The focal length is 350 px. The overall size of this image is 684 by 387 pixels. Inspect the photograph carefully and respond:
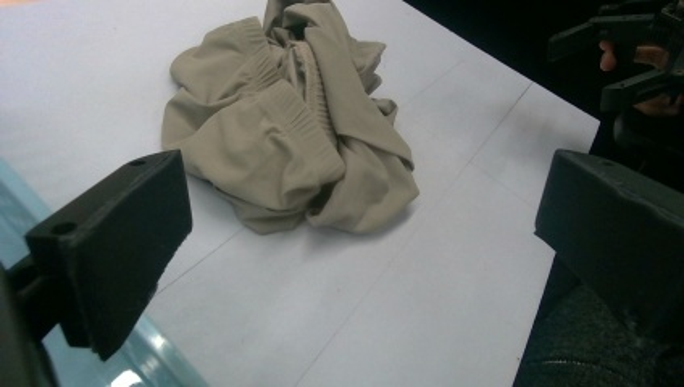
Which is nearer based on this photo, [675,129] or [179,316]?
[179,316]

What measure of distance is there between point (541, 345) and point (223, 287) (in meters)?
0.221

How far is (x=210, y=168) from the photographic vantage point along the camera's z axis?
0.222 m

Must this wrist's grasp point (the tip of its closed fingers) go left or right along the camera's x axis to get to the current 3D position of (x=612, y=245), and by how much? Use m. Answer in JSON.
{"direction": "right", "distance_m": 0.050}

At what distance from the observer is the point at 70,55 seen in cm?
28.6

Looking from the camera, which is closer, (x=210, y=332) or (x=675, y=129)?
(x=210, y=332)

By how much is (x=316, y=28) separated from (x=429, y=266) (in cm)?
20.1

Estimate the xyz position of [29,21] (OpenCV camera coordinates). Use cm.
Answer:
(-26.4, -14.6, 29.5)

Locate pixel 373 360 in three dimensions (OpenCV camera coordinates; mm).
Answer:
(19, 100, 210)

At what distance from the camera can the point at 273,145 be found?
23.2 cm

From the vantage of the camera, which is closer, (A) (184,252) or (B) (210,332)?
(B) (210,332)

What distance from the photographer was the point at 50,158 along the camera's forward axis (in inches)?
8.94

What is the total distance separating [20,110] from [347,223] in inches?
9.51

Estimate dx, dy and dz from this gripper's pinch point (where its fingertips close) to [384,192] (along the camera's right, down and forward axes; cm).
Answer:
(2.7, 0.4, 15.7)

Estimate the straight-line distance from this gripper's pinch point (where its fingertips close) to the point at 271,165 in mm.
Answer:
132

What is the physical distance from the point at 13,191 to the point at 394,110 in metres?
0.275

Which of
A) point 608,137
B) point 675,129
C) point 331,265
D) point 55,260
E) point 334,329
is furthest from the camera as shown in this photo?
point 608,137

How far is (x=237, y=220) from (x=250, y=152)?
0.160 feet

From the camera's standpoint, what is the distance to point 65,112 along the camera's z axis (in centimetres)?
25.2

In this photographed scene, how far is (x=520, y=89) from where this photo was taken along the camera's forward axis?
484mm

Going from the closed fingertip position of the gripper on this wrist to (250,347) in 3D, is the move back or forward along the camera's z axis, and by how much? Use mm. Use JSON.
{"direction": "forward", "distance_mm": 88}

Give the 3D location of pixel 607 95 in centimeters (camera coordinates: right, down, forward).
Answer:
(21.8, -8.1, 28.5)

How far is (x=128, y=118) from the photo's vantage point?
26.4cm

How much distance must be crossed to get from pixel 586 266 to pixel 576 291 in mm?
246

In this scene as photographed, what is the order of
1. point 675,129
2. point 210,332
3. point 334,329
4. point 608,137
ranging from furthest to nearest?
point 608,137, point 675,129, point 334,329, point 210,332

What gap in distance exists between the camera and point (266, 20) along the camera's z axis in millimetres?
344

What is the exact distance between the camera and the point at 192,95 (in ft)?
0.877
